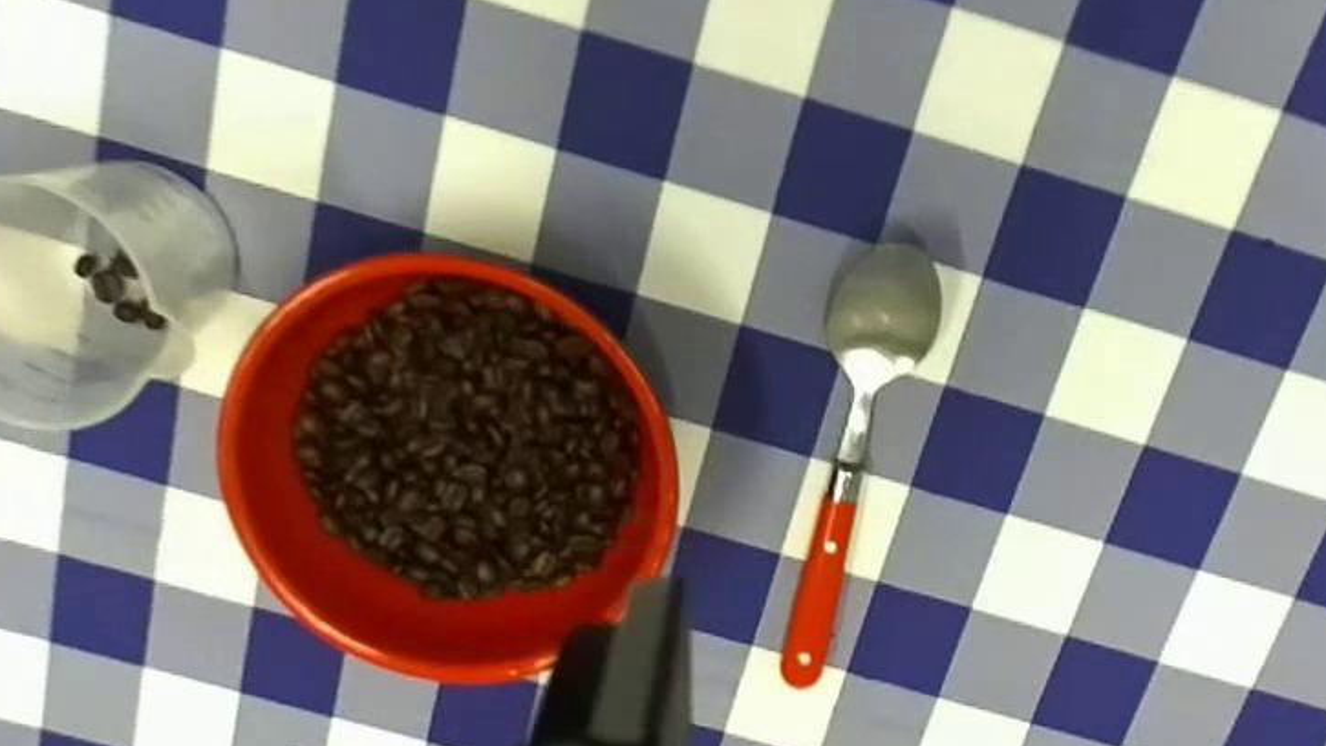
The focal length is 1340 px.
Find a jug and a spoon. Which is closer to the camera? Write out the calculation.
Jug: pixel (178, 229), depth ≈ 47.0 cm
Spoon: pixel (822, 576), depth ≈ 53.3 cm
Compare the depths: 47.0 < 53.3
Closer to the camera: jug
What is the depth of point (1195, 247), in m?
0.489
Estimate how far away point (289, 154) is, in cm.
48.7
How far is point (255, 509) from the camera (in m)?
0.488
